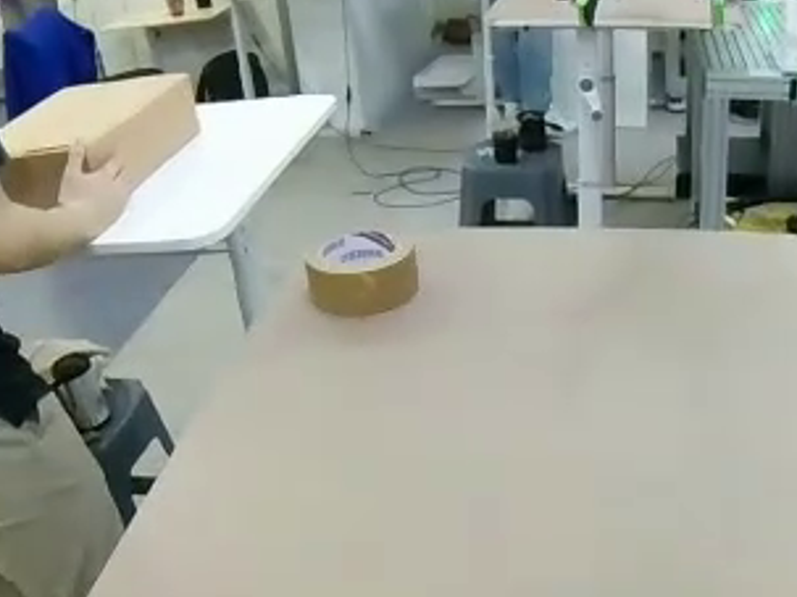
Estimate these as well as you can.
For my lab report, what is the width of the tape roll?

The real-world width of the tape roll is close to 109 mm.

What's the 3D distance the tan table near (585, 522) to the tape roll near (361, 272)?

Between the tan table and the tape roll, the distance is 369 mm.

